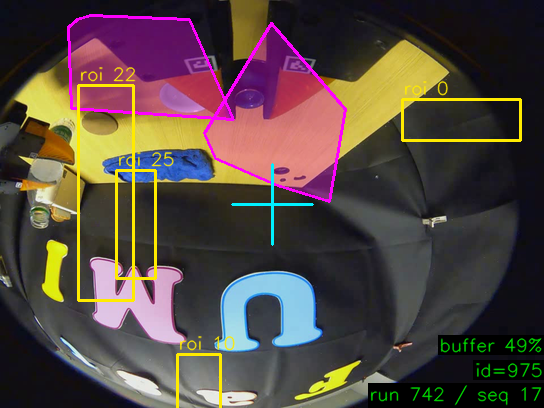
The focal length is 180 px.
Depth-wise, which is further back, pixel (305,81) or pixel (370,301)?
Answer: pixel (370,301)
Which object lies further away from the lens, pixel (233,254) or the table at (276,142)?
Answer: pixel (233,254)
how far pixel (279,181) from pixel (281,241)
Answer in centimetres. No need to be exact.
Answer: 26
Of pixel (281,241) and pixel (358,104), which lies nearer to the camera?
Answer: pixel (358,104)
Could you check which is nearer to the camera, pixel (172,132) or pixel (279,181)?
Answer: pixel (172,132)
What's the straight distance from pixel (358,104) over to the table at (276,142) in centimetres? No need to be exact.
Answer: 22
